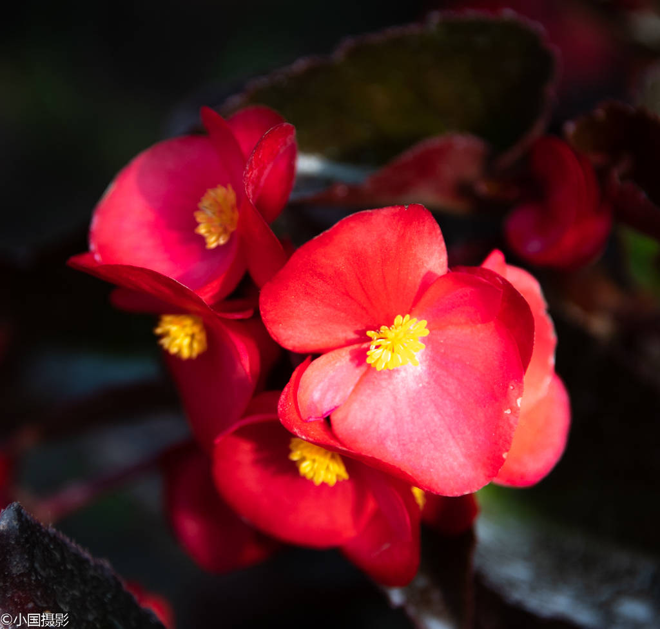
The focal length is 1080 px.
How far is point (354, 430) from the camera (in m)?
0.12
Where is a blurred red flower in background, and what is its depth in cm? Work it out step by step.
Location: (559, 210)
Edge pixels: (558, 267), (561, 140)
Size in the image = sqrt((561 - 558)**2 + (267 - 140)**2) = 127 px
Actual size ~ 1.7 cm
Depth = focal length * actual size / size in the image = 1080 * 1.7 / 127 = 14.5 cm
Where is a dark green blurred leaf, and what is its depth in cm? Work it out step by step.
Location: (415, 88)
Edge pixels: (225, 111), (552, 66)
Size in the image = sqrt((552 - 225)**2 + (111 - 66)**2) = 330 px
Actual size ~ 4.9 cm
Depth = focal length * actual size / size in the image = 1080 * 4.9 / 330 = 16.0 cm
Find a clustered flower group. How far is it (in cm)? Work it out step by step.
Location: (335, 349)
Edge pixels: (113, 182), (529, 484)
Size in the image = sqrt((529 - 113)**2 + (484 - 182)**2) = 514 px
Actual size ~ 5.8 cm
Depth = focal length * actual size / size in the image = 1080 * 5.8 / 514 = 12.2 cm
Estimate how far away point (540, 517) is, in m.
0.16
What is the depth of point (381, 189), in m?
0.15
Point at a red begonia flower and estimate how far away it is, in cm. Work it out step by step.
Location: (383, 391)
Edge pixels: (314, 239), (498, 468)
Size in the image = sqrt((498 - 314)**2 + (468 - 239)**2) = 294 px
Actual size ~ 3.2 cm
Depth = focal length * actual size / size in the image = 1080 * 3.2 / 294 = 11.8 cm
